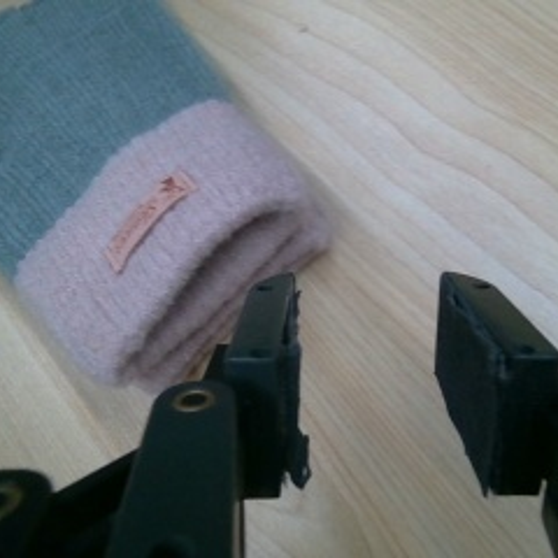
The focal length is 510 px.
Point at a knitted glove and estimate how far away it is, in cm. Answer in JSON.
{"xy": [122, 191], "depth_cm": 14.1}
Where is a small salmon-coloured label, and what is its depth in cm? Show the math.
Location: (175, 187)
Opposite edges: (110, 260), (185, 175)
Size in pixels = √((185 - 110)² + (260 - 175)²) = 113 px
Real size ≈ 3.0 cm
Distance from the camera = focal length × real size / size in pixels = 510 × 3.0 / 113 = 13.5 cm
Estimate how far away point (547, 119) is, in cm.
17.8
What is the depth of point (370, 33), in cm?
19.4
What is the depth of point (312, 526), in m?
0.146
